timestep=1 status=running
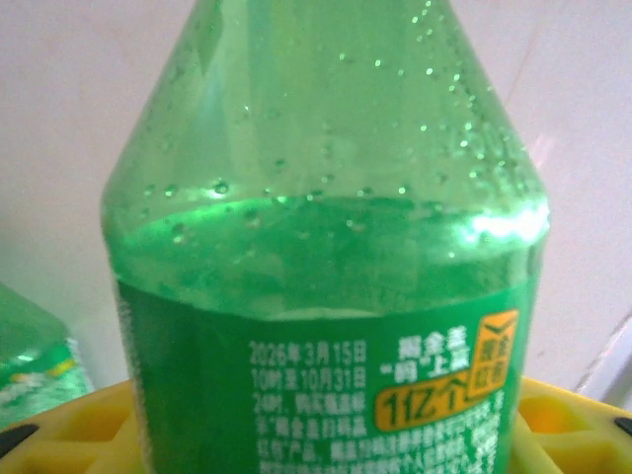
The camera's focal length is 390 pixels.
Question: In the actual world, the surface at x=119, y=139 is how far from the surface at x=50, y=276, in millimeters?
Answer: 63 mm

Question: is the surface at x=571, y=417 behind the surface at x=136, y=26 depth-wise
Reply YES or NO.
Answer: NO

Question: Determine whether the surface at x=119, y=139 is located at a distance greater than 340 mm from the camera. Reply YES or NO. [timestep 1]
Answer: NO

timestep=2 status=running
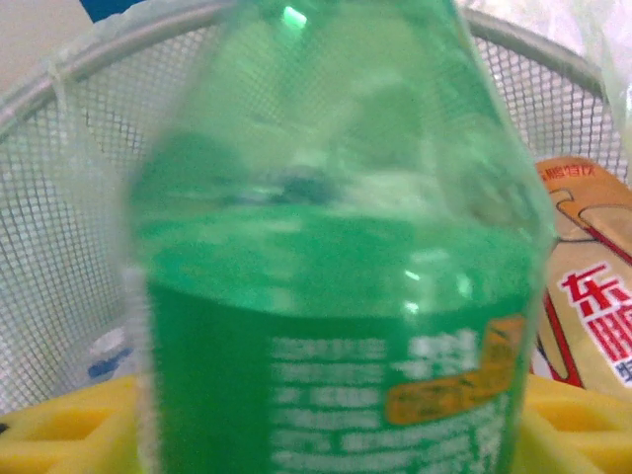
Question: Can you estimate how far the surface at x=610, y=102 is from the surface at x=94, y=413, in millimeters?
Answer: 167 mm

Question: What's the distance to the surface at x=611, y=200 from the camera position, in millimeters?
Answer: 108 mm

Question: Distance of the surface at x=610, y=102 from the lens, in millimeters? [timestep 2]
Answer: 126 mm

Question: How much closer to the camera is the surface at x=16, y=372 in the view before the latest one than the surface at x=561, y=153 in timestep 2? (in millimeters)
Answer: 37 mm

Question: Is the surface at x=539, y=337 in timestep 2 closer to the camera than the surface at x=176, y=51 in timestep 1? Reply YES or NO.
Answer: YES

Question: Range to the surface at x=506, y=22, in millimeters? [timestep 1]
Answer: 145 mm

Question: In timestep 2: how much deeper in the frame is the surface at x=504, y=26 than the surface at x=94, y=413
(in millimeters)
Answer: 64 mm

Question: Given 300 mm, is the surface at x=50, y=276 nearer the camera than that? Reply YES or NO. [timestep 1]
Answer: YES

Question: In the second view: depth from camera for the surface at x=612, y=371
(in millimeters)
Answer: 89 mm

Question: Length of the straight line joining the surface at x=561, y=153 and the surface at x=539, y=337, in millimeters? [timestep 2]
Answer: 81 mm

